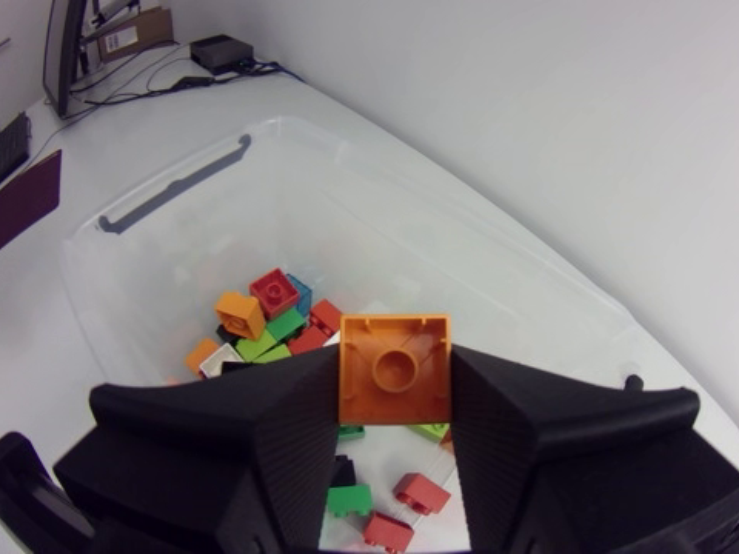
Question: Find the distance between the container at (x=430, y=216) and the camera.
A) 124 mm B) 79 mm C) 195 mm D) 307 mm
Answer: C

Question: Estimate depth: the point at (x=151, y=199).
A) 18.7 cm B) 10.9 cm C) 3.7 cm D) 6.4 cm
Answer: A

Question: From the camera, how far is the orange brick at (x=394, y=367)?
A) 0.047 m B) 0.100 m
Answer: B

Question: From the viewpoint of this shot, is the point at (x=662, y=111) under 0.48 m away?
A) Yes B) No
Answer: A

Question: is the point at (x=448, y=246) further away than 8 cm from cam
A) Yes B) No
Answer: A

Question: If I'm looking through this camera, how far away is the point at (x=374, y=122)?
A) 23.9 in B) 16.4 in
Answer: A

